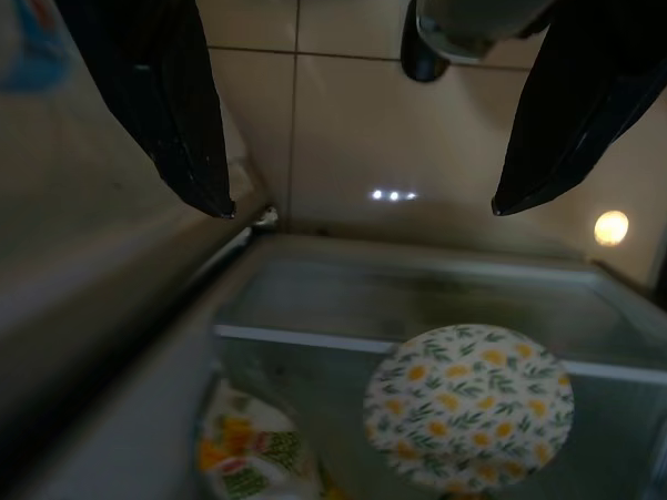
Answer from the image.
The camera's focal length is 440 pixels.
[request] How far is the surface at (242,497) from me, looking through this camera?
(a) 10 in
(b) 15 in
[reply] a
[request] How far is the surface at (422,425) from me, looking through this camera?
(a) 12 in
(b) 42 in
(c) 78 in
(d) 22 in
[reply] a
[request] How far is the surface at (663,438) from me, looking through this camera?
(a) 12 in
(b) 22 in
[reply] a
[request] How far is the surface at (337,490) from me, looking through this camera?
(a) 12 in
(b) 17 in
[reply] a
[request] How far is the surface at (505,195) from me, looking through this camera?
(a) 4 in
(b) 8 in
(c) 2 in
[reply] a
